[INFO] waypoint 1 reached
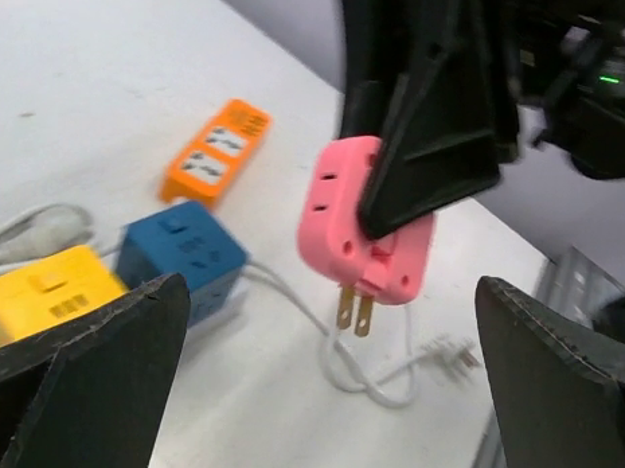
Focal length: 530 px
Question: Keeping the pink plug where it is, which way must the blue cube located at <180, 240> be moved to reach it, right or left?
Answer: Right

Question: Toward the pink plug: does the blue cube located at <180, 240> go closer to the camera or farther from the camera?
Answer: Closer

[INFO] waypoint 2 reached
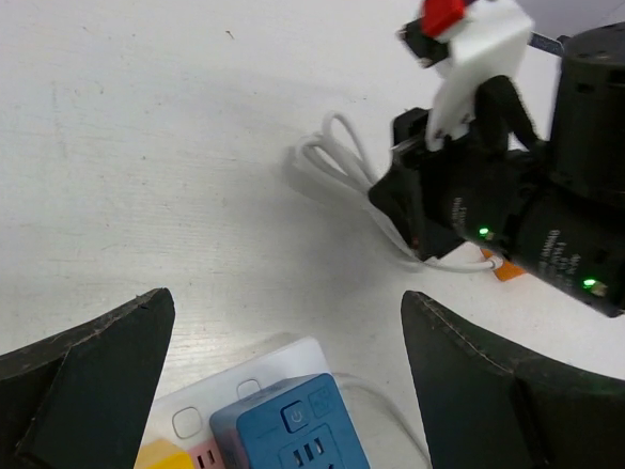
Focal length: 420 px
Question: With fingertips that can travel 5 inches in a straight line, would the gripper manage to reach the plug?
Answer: Yes

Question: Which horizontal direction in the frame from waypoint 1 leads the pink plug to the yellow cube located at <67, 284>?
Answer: Left

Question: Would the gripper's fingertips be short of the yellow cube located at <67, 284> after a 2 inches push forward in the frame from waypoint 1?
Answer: Yes

